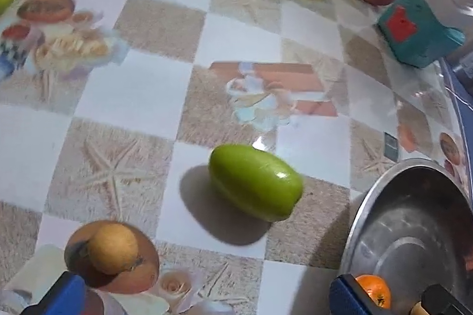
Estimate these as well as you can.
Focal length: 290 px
Q1. Jaw opening for the green fruit @ 256,180?
A1. My estimate is 1.3 inches.

Q2. How big is the green fruit @ 256,180 along its longest side?
A2. It measures roughly 2.1 inches.

Q3. how far the green fruit @ 256,180 from the bowl @ 415,234
A3. I'd say 7.2 inches.

